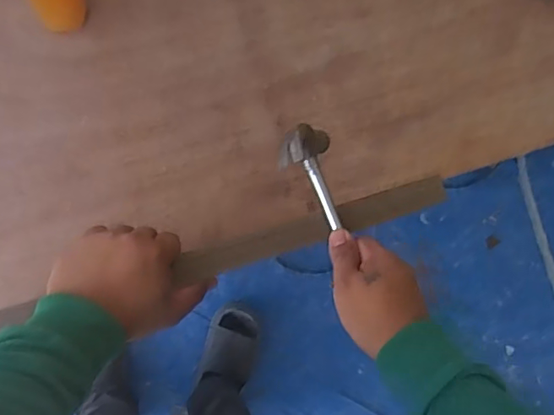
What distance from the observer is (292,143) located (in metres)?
0.454

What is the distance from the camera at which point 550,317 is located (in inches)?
52.78

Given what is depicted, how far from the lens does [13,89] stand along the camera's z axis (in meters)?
0.537

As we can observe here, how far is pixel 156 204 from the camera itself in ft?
1.849

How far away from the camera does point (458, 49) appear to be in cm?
63.7

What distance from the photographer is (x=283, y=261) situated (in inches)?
46.99

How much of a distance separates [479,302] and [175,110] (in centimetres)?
102.7

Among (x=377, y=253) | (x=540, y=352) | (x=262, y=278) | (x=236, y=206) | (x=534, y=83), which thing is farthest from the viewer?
(x=540, y=352)

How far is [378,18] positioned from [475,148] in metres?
0.190

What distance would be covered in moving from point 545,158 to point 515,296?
35.6 centimetres

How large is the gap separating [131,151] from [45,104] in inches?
3.84

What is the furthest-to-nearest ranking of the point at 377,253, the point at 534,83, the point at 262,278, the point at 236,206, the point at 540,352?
the point at 540,352
the point at 262,278
the point at 534,83
the point at 236,206
the point at 377,253

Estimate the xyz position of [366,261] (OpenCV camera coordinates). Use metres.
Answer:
(0.075, 0.046, 0.444)

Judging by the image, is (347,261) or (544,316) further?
(544,316)

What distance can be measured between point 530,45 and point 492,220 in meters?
0.740

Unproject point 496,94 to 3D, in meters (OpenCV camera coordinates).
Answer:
(0.260, -0.132, 0.648)

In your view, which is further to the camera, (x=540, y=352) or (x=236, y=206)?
(x=540, y=352)

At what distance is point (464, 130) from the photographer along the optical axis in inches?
25.29

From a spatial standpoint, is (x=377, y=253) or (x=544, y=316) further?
(x=544, y=316)

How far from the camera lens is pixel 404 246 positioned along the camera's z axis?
1306mm

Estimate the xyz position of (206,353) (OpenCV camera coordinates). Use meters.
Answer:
(-0.159, 0.331, 1.161)

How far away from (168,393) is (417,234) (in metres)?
0.697

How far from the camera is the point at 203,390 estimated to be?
3.586ft
